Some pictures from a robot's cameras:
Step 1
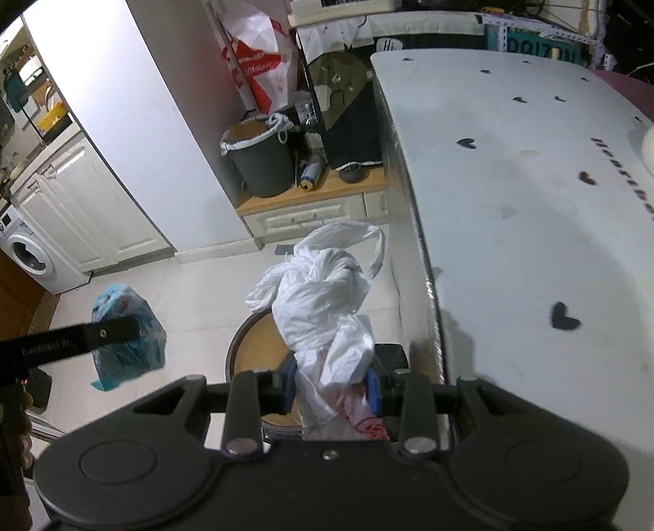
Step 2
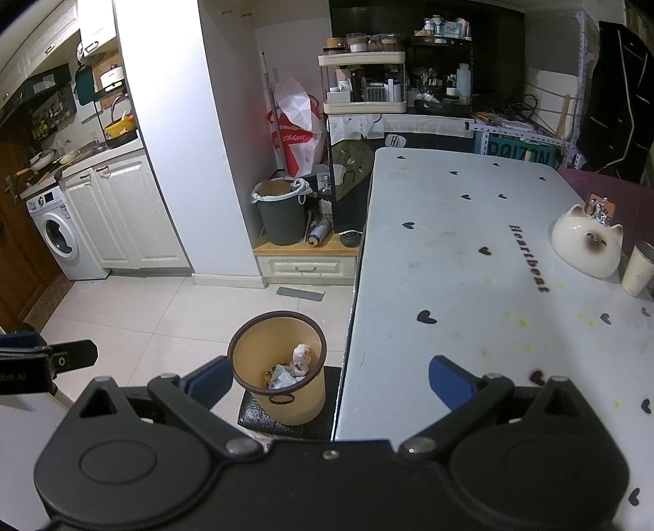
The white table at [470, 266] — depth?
52.7cm
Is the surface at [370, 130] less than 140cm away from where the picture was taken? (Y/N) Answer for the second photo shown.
Y
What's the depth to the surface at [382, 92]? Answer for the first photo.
47.9cm
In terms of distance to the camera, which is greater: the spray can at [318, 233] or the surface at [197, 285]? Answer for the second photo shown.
the surface at [197, 285]
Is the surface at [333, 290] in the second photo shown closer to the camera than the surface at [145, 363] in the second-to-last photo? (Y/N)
N
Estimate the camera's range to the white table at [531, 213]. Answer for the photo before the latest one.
26.4cm
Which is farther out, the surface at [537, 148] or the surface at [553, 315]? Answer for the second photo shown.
the surface at [537, 148]
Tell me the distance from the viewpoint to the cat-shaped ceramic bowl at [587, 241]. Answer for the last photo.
44.9cm
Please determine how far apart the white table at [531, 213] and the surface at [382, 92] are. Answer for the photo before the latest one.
37.2cm
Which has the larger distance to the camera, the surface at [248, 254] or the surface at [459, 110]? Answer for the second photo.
the surface at [248, 254]
